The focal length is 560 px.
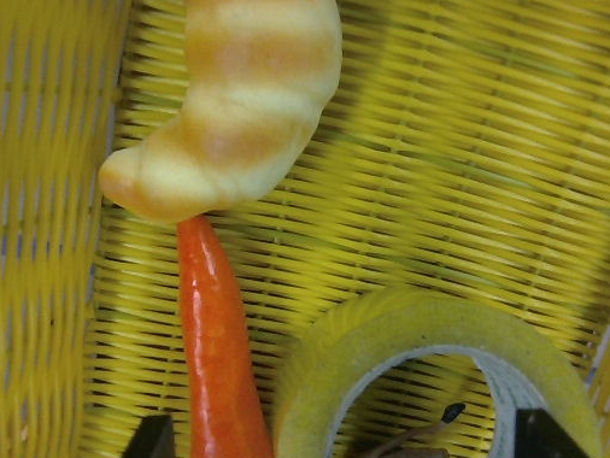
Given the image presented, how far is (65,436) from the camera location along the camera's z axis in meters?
0.225

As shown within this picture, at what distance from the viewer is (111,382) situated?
231 millimetres

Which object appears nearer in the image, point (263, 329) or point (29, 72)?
point (29, 72)

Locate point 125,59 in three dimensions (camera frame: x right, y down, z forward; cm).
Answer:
(-6.4, -6.0, 19.7)

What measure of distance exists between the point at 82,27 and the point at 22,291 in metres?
0.089

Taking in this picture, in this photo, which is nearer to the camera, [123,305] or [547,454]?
[547,454]

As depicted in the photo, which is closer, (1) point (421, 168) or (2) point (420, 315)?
(2) point (420, 315)

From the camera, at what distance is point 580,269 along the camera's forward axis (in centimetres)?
23.1

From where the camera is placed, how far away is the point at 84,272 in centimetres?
21.3

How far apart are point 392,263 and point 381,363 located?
0.055 m

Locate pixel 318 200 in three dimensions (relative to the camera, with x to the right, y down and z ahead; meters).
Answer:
(0.005, -0.011, 0.216)

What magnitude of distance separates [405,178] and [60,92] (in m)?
0.125

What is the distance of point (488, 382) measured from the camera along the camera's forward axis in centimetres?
23.6

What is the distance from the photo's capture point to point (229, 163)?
17.6 cm

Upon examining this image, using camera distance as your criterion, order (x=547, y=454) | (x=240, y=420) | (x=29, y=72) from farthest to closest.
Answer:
(x=240, y=420) → (x=29, y=72) → (x=547, y=454)

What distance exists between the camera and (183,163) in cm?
17.8

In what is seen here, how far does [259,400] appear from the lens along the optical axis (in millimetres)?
228

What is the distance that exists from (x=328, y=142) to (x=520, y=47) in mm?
78

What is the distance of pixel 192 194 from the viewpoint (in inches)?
7.13

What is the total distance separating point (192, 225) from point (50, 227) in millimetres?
48

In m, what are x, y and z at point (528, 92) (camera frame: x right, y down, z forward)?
(0.084, -0.051, 0.210)

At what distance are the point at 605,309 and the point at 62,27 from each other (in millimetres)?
232

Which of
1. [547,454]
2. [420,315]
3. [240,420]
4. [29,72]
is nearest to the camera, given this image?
[547,454]
